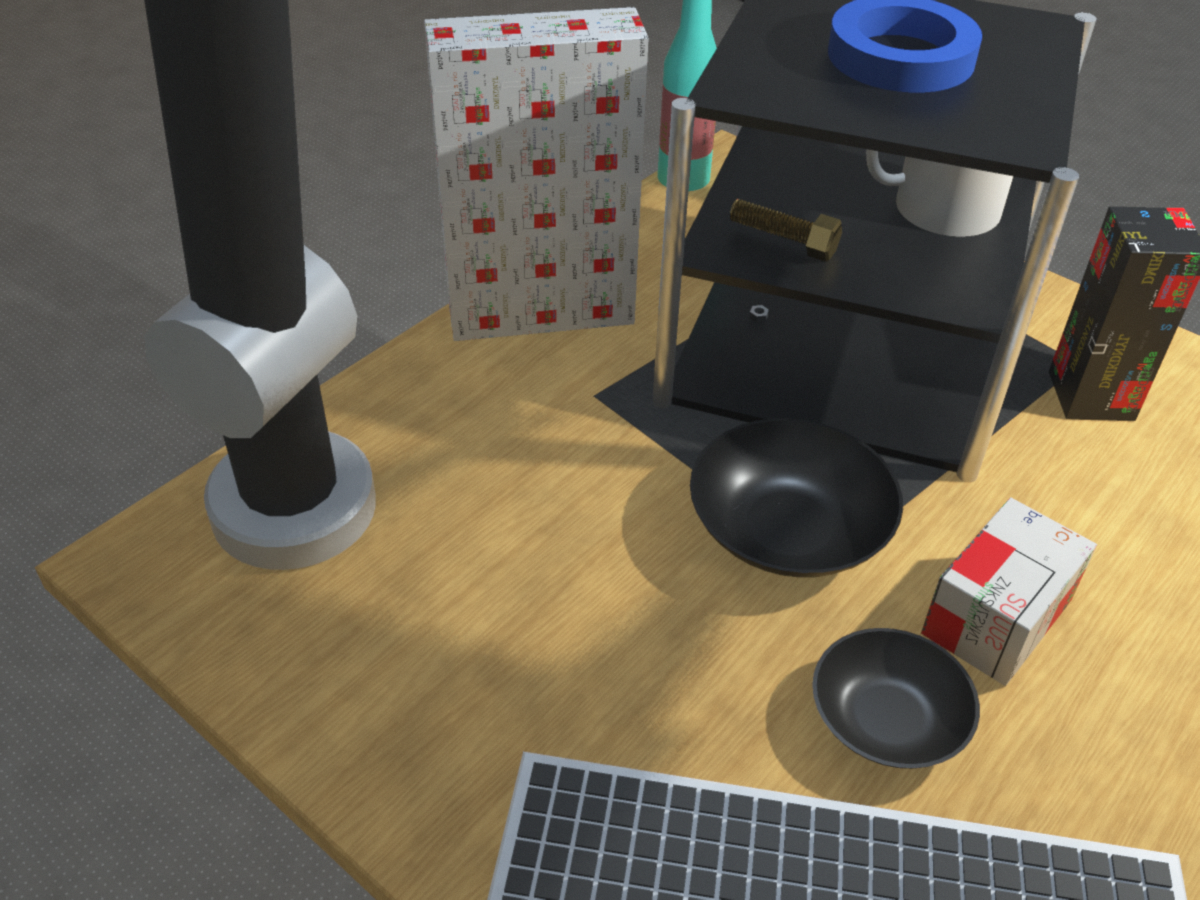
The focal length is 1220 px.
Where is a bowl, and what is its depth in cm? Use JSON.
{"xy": [796, 497], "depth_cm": 102.0}
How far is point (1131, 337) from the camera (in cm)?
103.2
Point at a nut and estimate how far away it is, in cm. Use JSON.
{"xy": [758, 314], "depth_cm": 117.3}
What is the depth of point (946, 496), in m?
1.03
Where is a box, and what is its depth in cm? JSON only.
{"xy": [1126, 312], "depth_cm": 101.4}
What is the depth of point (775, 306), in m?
1.20
